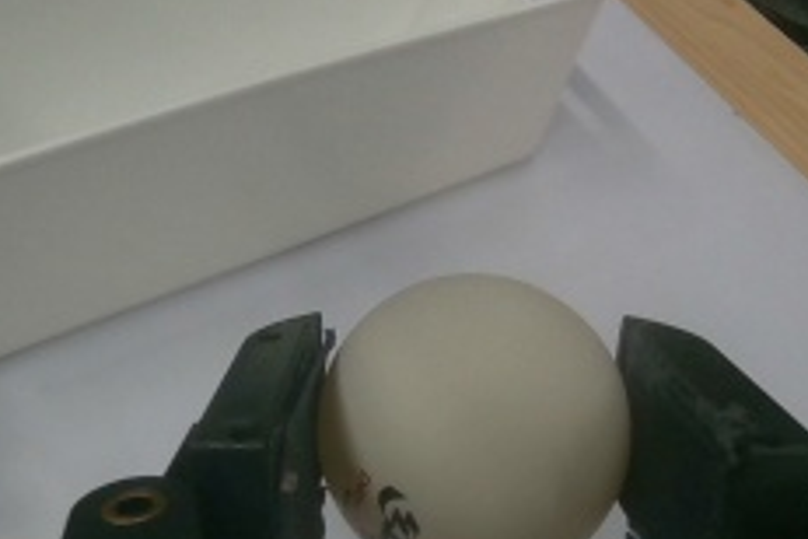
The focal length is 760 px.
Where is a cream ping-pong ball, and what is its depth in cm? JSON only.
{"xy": [473, 428], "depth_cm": 8.0}
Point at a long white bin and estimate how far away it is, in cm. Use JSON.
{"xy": [211, 99], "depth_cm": 21.4}
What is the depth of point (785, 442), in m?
0.070
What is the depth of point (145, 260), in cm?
25.8
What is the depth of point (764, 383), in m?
0.295
